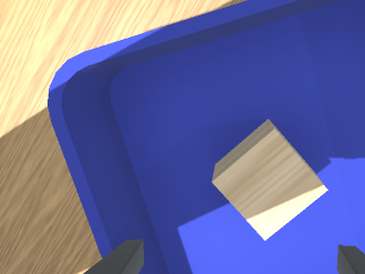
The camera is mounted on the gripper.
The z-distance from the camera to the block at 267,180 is 0.219 meters.
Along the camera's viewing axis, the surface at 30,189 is 0.284 meters out.
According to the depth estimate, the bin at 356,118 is 0.249 meters from the camera.
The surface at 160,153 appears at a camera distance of 0.267 meters.
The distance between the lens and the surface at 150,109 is 0.263 meters.
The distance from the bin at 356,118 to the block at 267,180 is 0.075 meters.
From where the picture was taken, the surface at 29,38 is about 0.268 meters away.
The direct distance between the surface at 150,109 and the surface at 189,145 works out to 0.031 meters.
